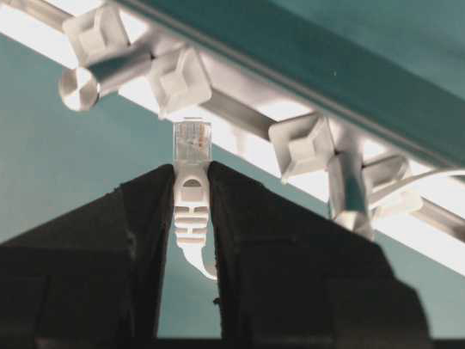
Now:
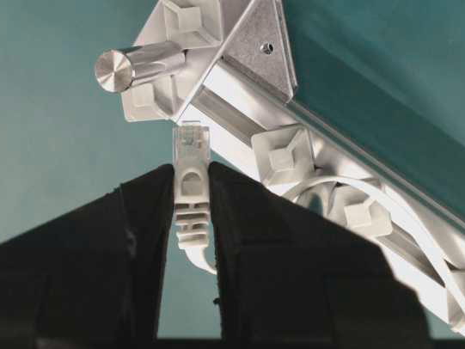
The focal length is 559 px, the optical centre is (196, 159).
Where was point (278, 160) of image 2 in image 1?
[89, 42]
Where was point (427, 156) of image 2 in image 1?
[251, 26]
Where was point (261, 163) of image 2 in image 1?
[76, 50]
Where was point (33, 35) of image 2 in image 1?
out of view
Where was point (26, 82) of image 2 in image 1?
out of view
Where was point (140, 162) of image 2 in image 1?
out of view
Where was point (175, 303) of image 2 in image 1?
hidden
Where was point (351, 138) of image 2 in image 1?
[177, 22]
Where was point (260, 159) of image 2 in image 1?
[74, 46]
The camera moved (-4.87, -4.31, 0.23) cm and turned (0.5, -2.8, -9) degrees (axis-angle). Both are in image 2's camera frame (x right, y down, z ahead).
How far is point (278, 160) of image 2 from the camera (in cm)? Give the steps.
Same point in image 1: (89, 42)
Lens distortion: small
Corrected for the turn = (89, 42) rotated by (-0.5, 2.8, 9) degrees = (136, 35)
Parallax in x = 136 - 278 = -142 px
Pixels from centre = 136 - 196 = -60 px
Depth = (focal length × move right - pixels from centre × move ahead) / parallax = (559 × (-4.87) - (-60) × 0.23) / (-142) = (-2722.33 - (-13.8)) / (-142) = -2708.53 / (-142) = 19.1 cm
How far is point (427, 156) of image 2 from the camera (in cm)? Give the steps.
Same point in image 1: (251, 26)
Lens distortion: small
Corrected for the turn = (251, 26) rotated by (-0.5, 2.8, 9) degrees = (298, 43)
Parallax in x = 298 - 427 = -129 px
Pixels from centre = 298 - 196 = 102 px
Depth = (focal length × move right - pixels from centre × move ahead) / parallax = (559 × (-4.87) - 102 × 0.23) / (-129) = (-2722.33 - 23.46) / (-129) = -2745.79 / (-129) = 21.3 cm
